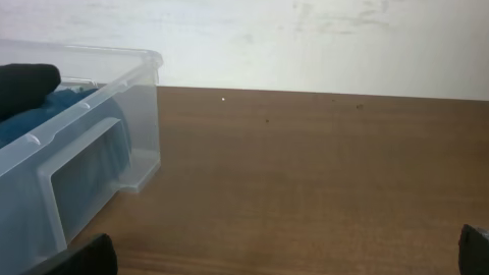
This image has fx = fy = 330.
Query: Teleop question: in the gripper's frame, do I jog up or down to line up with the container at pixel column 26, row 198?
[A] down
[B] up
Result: A
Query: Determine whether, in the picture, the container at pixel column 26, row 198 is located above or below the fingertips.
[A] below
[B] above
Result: B
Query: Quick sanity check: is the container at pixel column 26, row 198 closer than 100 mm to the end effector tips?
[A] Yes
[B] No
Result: B
